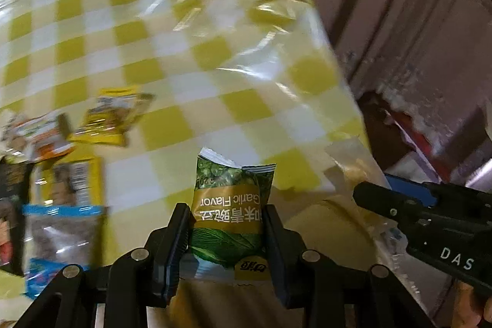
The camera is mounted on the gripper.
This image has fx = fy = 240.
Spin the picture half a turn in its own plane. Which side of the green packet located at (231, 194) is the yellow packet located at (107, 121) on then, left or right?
Right
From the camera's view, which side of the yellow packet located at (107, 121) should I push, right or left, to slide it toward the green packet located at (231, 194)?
Left
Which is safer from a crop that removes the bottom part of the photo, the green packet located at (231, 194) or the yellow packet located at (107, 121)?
The yellow packet
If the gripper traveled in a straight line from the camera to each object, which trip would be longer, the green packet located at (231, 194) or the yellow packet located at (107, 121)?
The yellow packet
